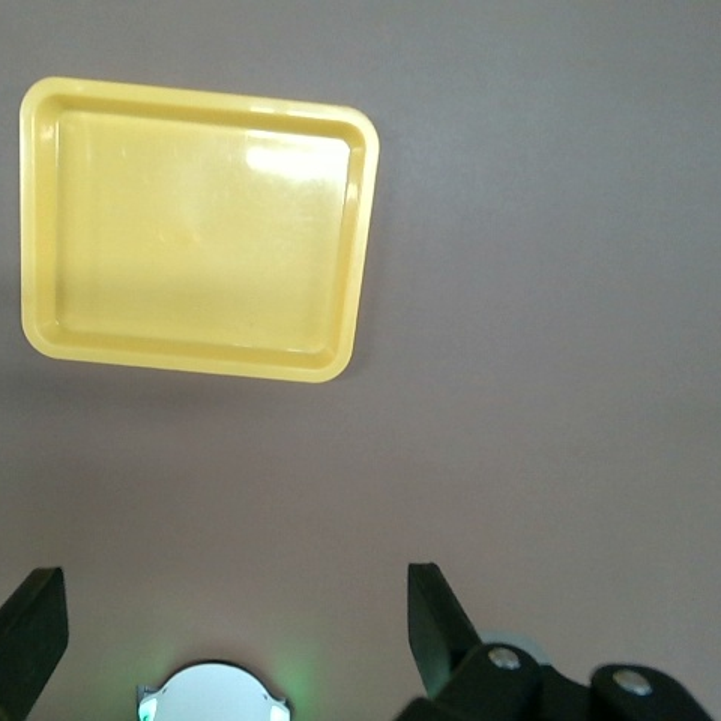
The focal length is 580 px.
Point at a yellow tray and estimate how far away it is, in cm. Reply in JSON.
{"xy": [197, 221], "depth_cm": 57.9}
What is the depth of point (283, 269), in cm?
59.1
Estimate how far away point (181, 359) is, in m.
0.590
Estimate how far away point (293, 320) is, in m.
0.605
